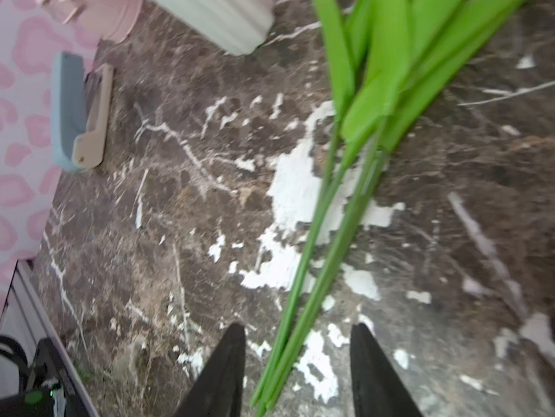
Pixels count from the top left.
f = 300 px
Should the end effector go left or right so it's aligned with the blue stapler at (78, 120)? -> Left, no doubt.
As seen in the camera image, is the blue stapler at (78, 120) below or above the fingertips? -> In the camera image, the blue stapler at (78, 120) is above the fingertips.
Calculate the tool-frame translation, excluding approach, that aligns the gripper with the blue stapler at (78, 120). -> Move the gripper 28.8 cm to the left and 3.1 cm down.
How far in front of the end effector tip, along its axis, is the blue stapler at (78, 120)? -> The blue stapler at (78, 120) is 31.1 cm ahead.
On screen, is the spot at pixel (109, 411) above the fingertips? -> No.
